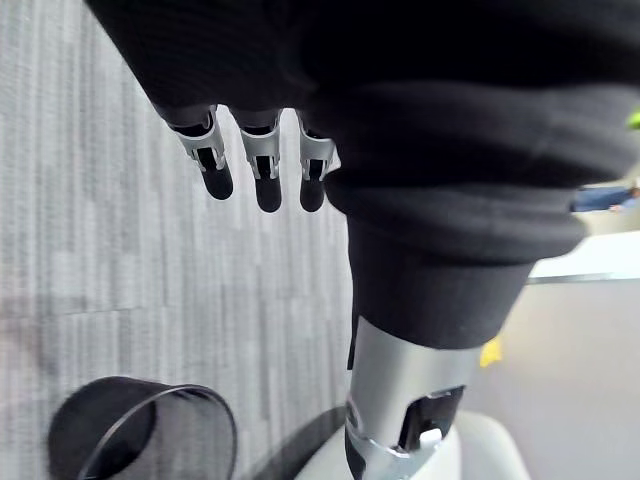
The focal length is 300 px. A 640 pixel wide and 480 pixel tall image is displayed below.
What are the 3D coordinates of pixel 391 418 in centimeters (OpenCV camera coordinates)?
(1.6, 4.4, 7.8)

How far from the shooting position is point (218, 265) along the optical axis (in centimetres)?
69.7

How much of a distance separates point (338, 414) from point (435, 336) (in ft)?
3.313

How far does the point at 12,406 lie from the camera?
1.376 ft

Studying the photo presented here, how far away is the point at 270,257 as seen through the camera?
2.688 ft

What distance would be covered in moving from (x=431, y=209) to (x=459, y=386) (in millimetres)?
50

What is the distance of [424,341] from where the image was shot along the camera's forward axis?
6.8 cm

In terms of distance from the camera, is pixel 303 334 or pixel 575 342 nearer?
pixel 303 334

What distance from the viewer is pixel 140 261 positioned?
56.9 cm

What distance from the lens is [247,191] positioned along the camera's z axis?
2.570 ft

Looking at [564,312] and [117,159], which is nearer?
[117,159]

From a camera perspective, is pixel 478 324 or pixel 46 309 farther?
pixel 46 309

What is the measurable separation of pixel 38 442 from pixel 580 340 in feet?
5.556

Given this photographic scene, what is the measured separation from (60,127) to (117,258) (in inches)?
9.25

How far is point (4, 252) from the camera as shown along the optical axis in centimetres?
43.5

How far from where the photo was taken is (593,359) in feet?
4.036

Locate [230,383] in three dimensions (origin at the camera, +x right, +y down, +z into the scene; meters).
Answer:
(-0.221, 0.306, 0.688)

